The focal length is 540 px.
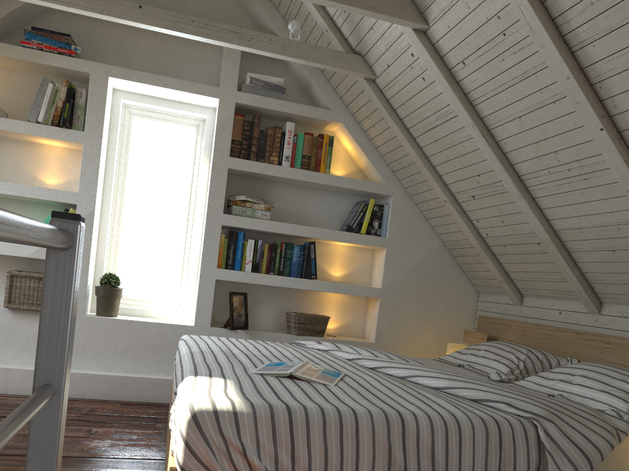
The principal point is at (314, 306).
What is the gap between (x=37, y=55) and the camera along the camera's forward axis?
2.87 metres

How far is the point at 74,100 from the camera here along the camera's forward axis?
9.78 ft

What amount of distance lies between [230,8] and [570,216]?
93.0 inches

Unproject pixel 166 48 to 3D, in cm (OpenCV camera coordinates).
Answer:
(-88, -153, 321)

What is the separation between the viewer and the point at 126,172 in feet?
10.8

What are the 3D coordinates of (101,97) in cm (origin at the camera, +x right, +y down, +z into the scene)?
(-117, -114, 296)

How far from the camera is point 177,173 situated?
3.43m

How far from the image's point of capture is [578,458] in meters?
1.54

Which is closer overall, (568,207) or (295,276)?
(568,207)

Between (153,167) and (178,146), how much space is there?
21 centimetres

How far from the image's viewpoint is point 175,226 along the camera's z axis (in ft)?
11.3

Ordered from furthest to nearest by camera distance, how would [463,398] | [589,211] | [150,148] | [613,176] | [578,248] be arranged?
[150,148] > [578,248] > [589,211] > [613,176] > [463,398]

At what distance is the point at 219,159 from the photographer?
313 centimetres

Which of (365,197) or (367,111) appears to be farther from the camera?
(365,197)

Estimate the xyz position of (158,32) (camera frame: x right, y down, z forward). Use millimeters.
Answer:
(-916, -1600, 3164)

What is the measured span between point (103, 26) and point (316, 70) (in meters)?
1.25

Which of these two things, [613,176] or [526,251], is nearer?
[613,176]

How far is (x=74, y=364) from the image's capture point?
3.02 metres

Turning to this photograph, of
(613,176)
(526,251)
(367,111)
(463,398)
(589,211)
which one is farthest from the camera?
(367,111)

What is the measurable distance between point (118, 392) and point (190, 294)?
726mm

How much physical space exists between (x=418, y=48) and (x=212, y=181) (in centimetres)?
138

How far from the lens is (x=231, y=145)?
3180 millimetres

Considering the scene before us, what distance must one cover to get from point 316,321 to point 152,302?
103cm
